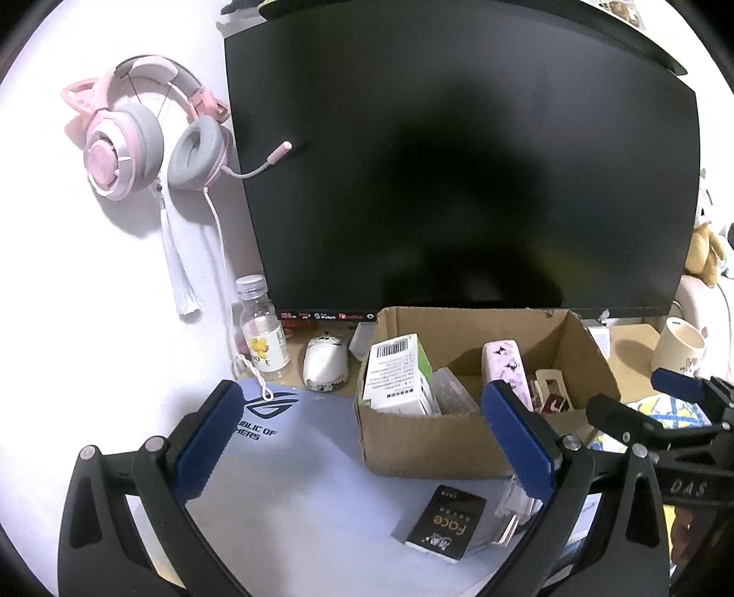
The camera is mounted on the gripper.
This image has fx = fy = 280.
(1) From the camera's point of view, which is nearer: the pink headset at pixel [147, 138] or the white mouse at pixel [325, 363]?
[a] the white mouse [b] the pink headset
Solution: [b] the pink headset
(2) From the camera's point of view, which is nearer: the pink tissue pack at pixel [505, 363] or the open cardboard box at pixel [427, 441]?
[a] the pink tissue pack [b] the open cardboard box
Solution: [b] the open cardboard box
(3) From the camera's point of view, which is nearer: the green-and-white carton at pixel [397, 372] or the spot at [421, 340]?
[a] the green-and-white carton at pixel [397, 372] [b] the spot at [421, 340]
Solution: [a] the green-and-white carton at pixel [397, 372]
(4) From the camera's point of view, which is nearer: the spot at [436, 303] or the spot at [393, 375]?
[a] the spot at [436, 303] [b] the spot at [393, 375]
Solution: [b] the spot at [393, 375]
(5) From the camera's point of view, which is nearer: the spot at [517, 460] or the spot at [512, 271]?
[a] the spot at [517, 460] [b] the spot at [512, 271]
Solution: [a] the spot at [517, 460]
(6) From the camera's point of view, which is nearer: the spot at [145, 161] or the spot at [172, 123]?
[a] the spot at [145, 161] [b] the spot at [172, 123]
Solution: [a] the spot at [145, 161]
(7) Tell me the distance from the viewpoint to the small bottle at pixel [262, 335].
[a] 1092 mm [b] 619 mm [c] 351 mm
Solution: [c] 351 mm
